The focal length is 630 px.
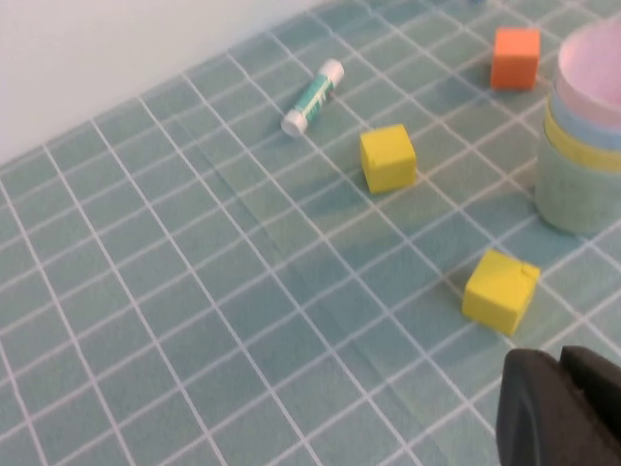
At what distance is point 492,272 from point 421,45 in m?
0.273

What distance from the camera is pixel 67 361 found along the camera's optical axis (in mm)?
441

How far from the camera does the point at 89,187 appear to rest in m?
0.536

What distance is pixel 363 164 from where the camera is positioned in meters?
0.490

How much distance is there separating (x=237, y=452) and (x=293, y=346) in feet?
0.250

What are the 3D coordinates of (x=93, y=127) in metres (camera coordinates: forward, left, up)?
(0.579, 0.198, 0.097)

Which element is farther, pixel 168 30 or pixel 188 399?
pixel 168 30

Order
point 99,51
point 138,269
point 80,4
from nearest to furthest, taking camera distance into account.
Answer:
point 138,269 < point 80,4 < point 99,51

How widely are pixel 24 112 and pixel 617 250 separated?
0.484 meters

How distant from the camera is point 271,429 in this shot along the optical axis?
39.3 centimetres

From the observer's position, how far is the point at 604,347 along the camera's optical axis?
395 mm

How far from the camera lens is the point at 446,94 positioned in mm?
543

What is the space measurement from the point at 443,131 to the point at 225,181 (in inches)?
7.25

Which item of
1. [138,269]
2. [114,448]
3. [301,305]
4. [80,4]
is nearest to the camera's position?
[114,448]

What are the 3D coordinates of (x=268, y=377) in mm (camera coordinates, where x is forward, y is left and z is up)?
(413, 28, -95)

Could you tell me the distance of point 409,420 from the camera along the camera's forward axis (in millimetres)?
384

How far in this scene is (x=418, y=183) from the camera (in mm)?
490

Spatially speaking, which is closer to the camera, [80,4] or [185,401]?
[185,401]

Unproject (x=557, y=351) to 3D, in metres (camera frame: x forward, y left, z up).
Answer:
(0.397, -0.155, -0.075)

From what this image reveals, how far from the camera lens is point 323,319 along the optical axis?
1.418 ft

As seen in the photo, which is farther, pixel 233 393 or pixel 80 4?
pixel 80 4

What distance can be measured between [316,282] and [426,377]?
0.337 ft

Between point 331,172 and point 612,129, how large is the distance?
8.62 inches
